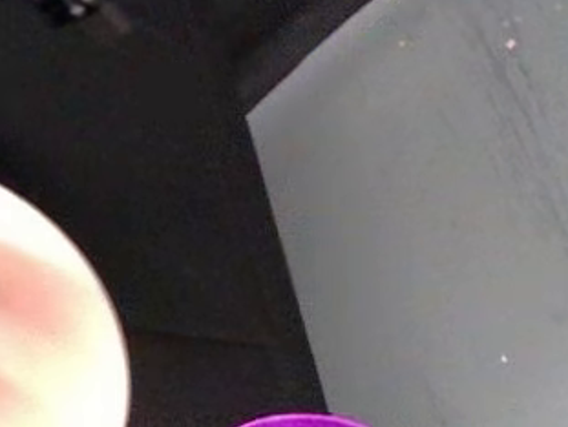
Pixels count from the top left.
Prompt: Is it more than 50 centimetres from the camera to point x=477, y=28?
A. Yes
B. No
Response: A. Yes

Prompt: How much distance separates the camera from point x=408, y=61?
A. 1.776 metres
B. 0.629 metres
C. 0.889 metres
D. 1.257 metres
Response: C. 0.889 metres

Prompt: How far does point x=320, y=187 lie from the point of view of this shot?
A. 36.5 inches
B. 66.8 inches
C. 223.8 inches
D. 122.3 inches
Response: A. 36.5 inches

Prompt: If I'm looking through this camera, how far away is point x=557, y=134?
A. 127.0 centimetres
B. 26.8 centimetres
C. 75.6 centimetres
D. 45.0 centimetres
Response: C. 75.6 centimetres

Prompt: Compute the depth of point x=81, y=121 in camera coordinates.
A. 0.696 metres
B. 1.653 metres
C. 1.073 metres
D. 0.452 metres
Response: D. 0.452 metres

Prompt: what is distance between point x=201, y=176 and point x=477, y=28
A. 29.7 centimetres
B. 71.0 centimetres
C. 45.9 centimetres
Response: C. 45.9 centimetres

